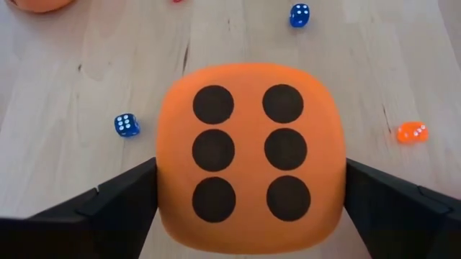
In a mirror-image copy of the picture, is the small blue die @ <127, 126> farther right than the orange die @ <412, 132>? yes
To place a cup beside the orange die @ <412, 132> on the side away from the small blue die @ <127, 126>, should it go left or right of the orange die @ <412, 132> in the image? right
